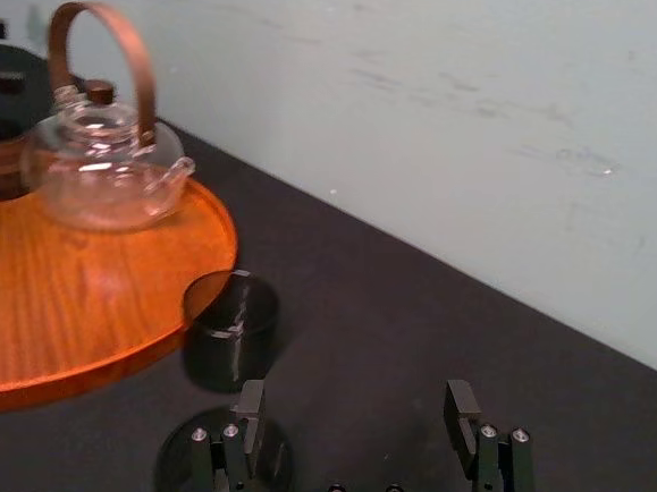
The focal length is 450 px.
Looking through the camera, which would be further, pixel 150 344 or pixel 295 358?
pixel 295 358

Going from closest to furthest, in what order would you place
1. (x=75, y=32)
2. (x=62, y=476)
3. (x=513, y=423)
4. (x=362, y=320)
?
1. (x=62, y=476)
2. (x=513, y=423)
3. (x=362, y=320)
4. (x=75, y=32)

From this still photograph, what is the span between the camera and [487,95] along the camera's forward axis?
0.419 metres

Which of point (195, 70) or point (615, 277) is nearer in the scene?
point (615, 277)

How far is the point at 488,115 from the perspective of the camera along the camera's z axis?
425mm

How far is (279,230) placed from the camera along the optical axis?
1.595 feet

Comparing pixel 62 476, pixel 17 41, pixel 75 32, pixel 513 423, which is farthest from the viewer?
pixel 17 41

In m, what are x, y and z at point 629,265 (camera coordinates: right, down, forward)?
(0.279, 0.018, 0.404)

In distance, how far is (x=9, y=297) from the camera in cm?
33.6

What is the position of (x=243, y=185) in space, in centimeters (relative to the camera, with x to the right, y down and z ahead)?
(-10.5, -7.5, 55.8)

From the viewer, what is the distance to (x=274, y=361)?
337 millimetres

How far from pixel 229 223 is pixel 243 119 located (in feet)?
0.681

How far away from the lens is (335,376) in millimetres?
334

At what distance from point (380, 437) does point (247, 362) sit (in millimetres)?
103

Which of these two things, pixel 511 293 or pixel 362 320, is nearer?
pixel 362 320

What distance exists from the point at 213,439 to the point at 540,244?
391 mm

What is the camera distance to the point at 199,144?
2.077 feet

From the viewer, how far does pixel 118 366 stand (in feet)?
0.956

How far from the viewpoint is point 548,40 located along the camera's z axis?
1.236 ft

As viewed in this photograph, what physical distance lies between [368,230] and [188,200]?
0.203 meters

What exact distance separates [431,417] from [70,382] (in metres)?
0.241

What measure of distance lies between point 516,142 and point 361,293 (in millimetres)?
205

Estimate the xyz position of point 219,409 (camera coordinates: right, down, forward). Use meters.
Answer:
(-0.062, 0.094, 0.255)
